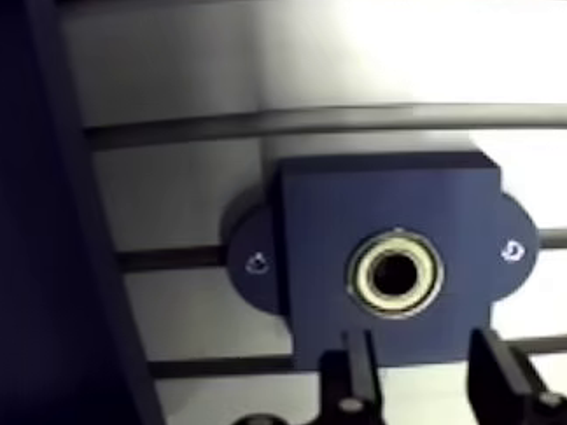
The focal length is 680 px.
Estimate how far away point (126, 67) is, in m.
0.222
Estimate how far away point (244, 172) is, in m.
0.241
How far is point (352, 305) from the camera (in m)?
0.238
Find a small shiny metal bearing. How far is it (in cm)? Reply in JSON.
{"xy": [396, 264], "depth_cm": 23.4}
